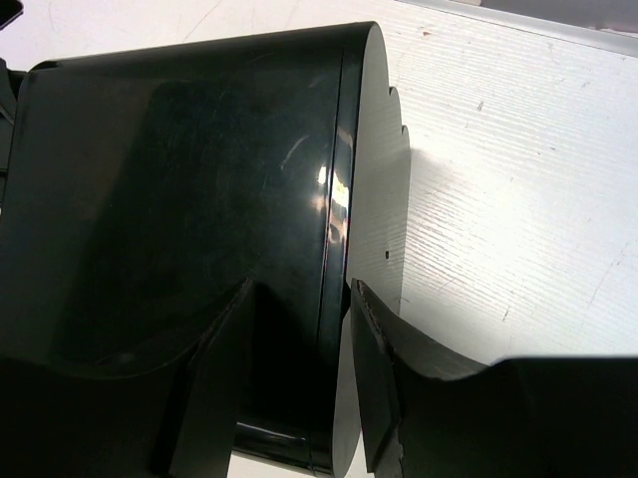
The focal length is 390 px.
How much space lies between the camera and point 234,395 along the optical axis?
0.113m

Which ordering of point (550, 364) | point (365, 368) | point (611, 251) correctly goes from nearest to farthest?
point (550, 364)
point (365, 368)
point (611, 251)

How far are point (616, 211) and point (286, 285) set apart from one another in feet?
0.840

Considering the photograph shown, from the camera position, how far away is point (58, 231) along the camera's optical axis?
18.2 centimetres

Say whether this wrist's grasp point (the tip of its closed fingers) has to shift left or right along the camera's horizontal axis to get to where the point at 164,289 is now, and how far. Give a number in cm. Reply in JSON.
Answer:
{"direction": "left", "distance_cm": 5.7}

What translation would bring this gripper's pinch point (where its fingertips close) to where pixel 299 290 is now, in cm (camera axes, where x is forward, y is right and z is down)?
(-0.9, -0.1, 0.0)

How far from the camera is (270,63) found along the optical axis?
0.503 ft

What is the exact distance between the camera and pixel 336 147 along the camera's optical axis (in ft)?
0.463

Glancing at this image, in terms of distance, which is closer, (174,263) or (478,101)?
(174,263)

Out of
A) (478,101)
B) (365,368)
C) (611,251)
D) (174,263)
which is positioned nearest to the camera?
(365,368)

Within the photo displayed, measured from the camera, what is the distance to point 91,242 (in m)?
0.175

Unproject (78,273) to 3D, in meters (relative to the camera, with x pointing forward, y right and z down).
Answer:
(0.176, -0.110, 0.013)

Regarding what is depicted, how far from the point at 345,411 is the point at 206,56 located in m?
0.156

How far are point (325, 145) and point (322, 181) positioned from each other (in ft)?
0.044

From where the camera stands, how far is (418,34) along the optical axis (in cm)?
32.5

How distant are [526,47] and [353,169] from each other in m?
0.250

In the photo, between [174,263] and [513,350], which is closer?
[174,263]

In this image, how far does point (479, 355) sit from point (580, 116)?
0.623ft

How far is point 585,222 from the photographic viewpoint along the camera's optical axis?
27.4 cm

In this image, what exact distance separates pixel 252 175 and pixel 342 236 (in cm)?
4.3

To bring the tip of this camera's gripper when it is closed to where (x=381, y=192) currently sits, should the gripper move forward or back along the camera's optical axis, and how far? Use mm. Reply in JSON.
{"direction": "forward", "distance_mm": 41}

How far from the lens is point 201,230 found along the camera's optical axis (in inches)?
6.16

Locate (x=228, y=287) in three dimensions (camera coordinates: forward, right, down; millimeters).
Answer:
(151, -35, 16)

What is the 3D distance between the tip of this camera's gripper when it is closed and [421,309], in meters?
0.180

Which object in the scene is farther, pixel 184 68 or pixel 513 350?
pixel 513 350

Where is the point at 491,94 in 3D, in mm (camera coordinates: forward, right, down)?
(302, 135, -118)

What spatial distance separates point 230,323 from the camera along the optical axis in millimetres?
106
